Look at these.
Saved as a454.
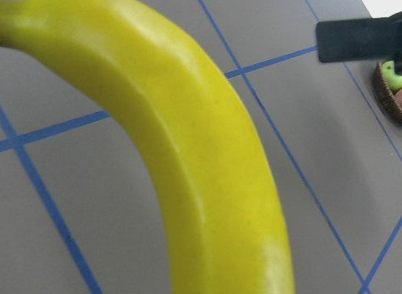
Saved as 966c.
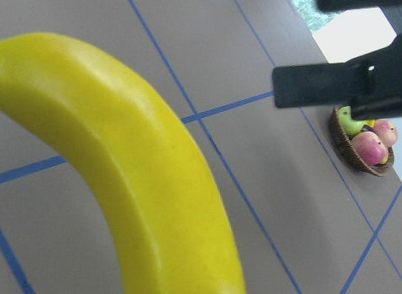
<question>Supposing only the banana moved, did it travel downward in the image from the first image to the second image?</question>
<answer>yes</answer>
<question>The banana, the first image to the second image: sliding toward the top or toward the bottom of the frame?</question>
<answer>toward the bottom</answer>
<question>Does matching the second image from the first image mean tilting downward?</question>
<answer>no</answer>
